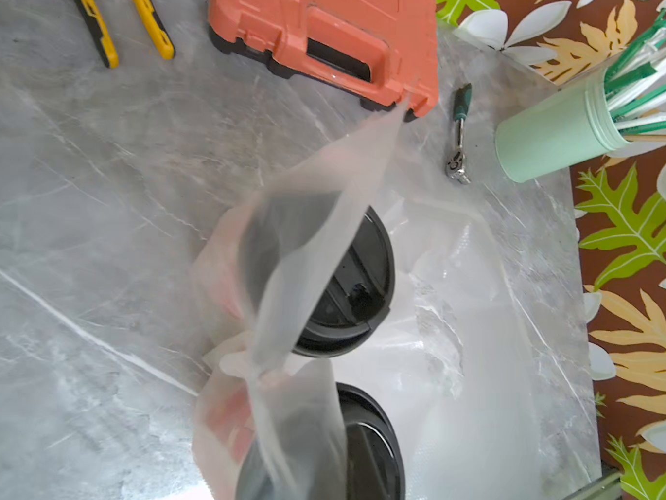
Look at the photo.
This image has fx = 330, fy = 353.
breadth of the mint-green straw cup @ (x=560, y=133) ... 9.9 cm.
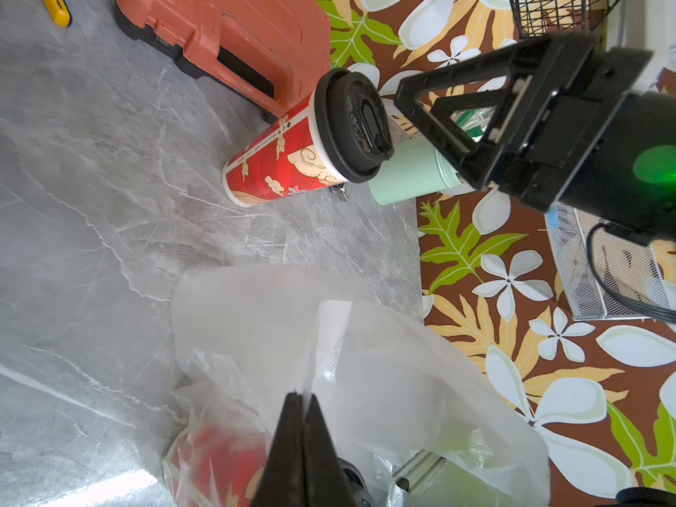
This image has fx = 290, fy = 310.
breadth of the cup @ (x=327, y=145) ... 7.5 cm.
